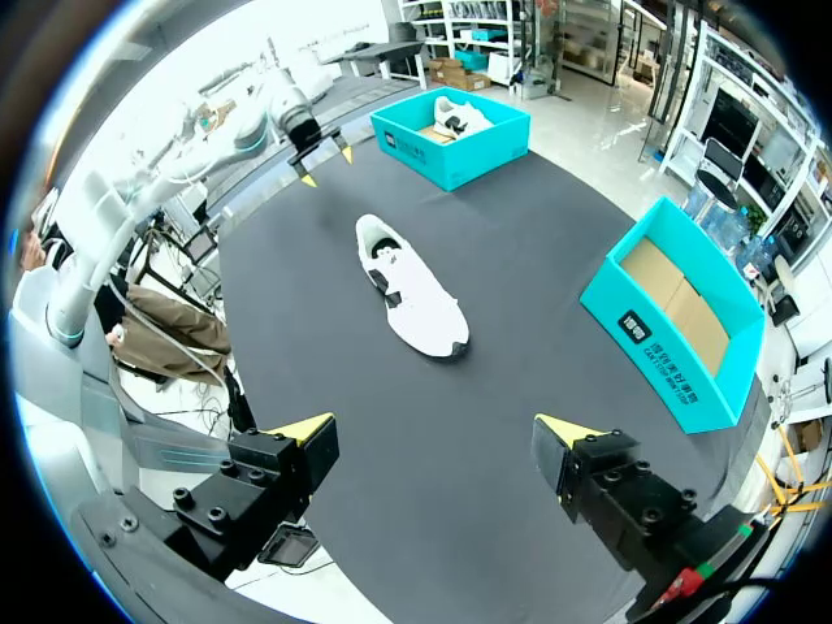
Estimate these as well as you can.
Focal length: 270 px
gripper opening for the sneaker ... 9.6 centimetres
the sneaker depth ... 44.4 centimetres
